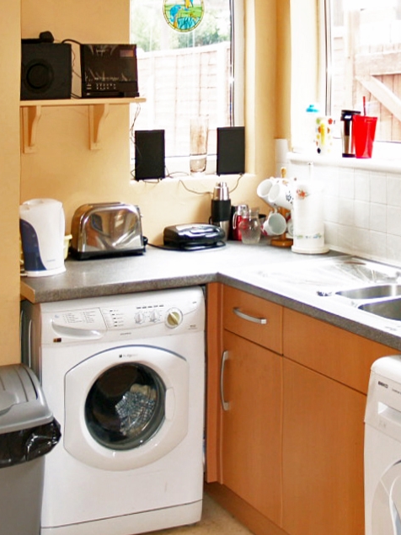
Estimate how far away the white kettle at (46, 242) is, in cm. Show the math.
Edge pixels: (40, 198), (47, 276)
True span ~ 26.9 cm
Apparent span = sqrt((47 - 40)**2 + (276 - 198)**2) = 78 px
Focal length ~ 950 px
Depth = focal length * true span / apparent span = 950 * 26.9 / 78 = 327.6 cm
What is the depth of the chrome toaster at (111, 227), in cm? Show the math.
Edge pixels: (70, 239), (145, 239)
True span ~ 28.1 cm
Apparent span = 145 - 70 = 75 px
Depth = focal length * true span / apparent span = 950 * 28.1 / 75 = 355.9 cm
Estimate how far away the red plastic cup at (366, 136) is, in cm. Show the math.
Edge pixels: (365, 115), (360, 158)
True span ~ 16.5 cm
Apparent span = sqrt((365 - 360)**2 + (158 - 115)**2) = 43 px
Depth = focal length * true span / apparent span = 950 * 16.5 / 43 = 364.5 cm
